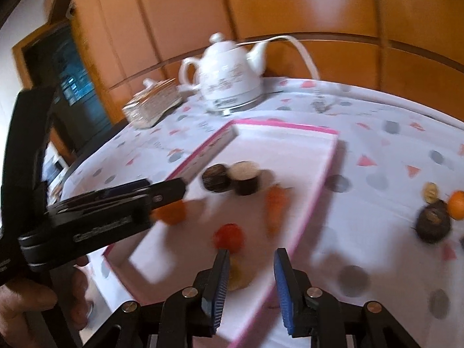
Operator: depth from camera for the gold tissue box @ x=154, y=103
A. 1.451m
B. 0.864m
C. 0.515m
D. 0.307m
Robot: C. 0.515m
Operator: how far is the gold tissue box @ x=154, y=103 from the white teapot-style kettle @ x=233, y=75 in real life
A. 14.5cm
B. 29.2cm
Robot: B. 29.2cm
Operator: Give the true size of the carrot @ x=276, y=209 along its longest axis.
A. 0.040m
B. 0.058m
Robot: B. 0.058m
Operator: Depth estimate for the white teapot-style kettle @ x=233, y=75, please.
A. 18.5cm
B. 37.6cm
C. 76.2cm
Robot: B. 37.6cm
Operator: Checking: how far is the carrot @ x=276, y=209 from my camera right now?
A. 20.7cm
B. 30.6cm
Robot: A. 20.7cm
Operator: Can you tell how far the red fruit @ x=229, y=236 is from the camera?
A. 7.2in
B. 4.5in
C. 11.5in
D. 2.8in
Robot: A. 7.2in
